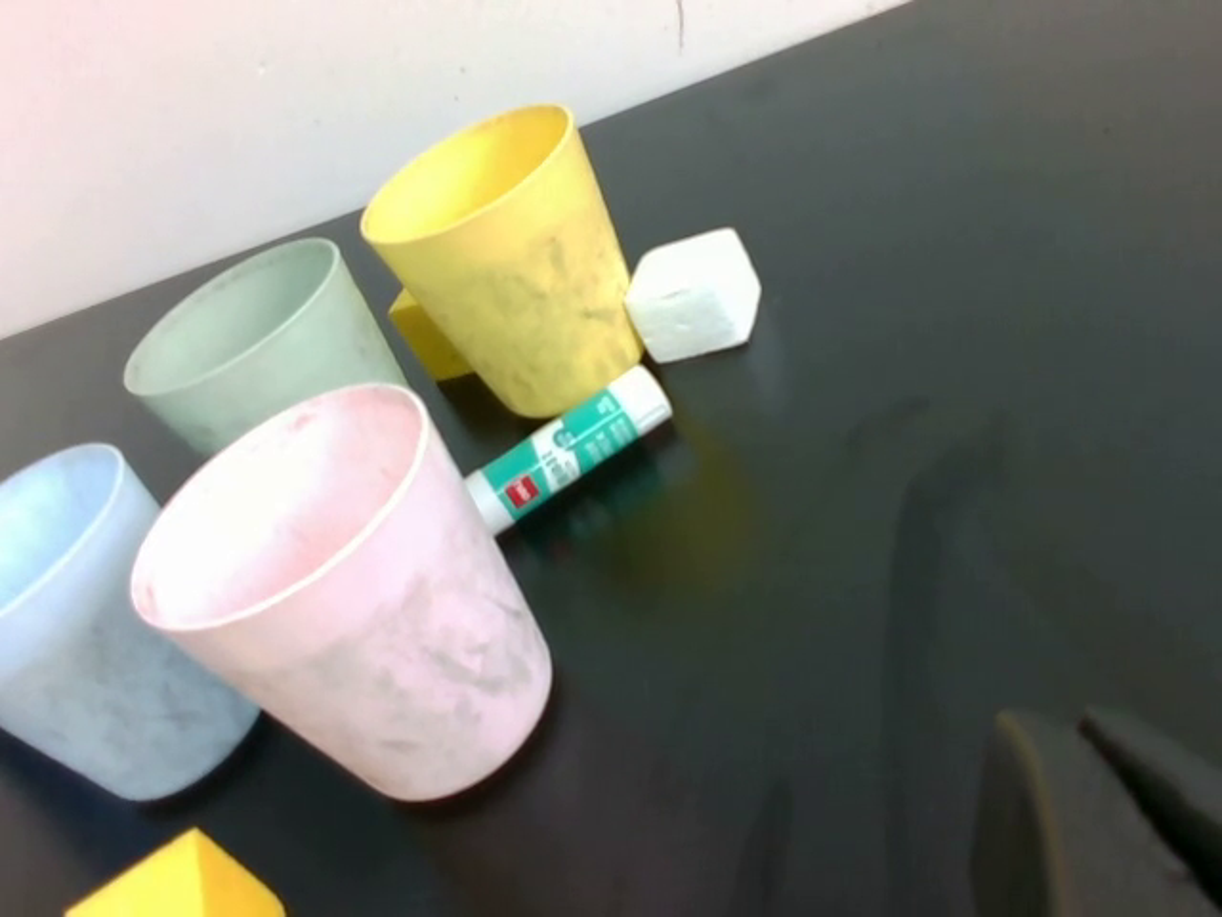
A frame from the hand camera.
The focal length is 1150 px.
If the yellow block located at column 188, row 879 and the yellow cup located at column 493, row 230 were accidentally swapped, on which side of the yellow block located at column 188, row 879 would the yellow cup located at column 493, row 230 then be, right or left?
(A) right (B) left
(B)
Which half of the picture (left or right) would you mask so that the pink cup located at column 312, row 629 disappears?
(A) left (B) right
(A)
